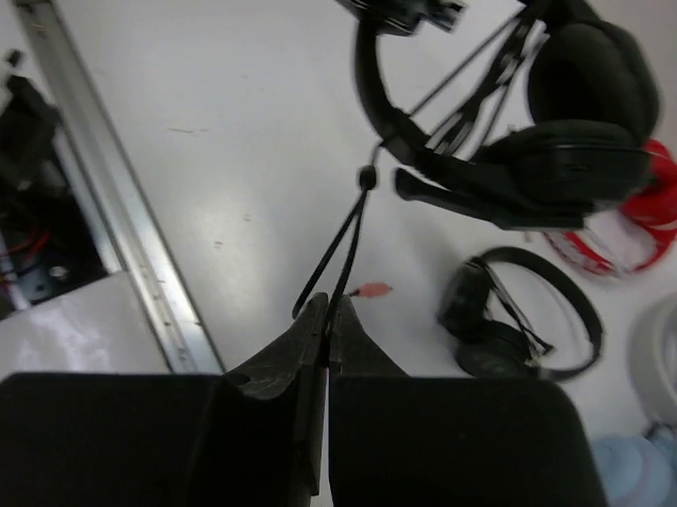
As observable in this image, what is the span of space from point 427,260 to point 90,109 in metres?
0.412

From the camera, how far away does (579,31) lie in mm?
236

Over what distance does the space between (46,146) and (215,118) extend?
0.627ft

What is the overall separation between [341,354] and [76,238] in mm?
396

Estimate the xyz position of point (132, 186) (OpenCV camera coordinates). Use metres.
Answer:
(-0.225, -0.067, 0.431)

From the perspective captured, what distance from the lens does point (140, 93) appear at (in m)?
0.465

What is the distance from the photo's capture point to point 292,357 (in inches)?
3.42

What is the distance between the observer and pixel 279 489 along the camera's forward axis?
60 millimetres

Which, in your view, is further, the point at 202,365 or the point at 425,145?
the point at 202,365

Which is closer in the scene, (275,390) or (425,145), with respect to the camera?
(275,390)

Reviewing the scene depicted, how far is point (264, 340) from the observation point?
0.401 meters

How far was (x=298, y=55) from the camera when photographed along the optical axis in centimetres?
53.4

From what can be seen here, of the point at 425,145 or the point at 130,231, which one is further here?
the point at 130,231

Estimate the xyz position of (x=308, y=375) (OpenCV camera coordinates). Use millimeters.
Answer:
(-7, 23, 77)

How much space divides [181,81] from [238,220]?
0.189 m

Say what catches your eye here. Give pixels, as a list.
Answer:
- cable (353, 239)

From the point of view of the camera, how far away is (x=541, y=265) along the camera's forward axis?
1.578 ft

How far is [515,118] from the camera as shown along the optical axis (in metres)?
0.581
